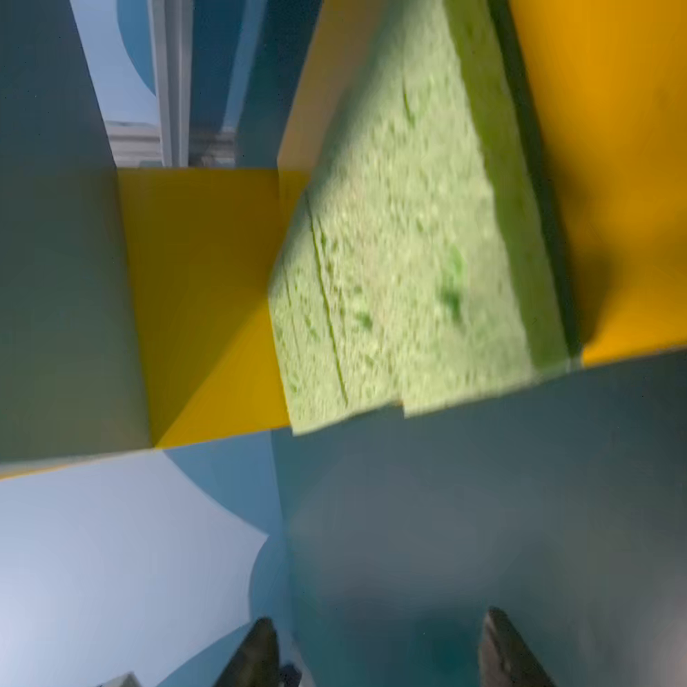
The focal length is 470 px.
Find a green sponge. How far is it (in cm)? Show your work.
Location: (428, 226)
Edges: (376, 40), (434, 409)
Apparent size = sqrt((434 - 376)**2 + (409 - 40)**2) = 374 px
Real size ~ 11.3 cm
Distance from the camera = focal length * real size / apparent size = 470 * 11.3 / 374 = 14.2 cm
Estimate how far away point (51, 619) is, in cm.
64.5
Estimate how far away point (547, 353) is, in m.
0.11
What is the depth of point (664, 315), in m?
0.10
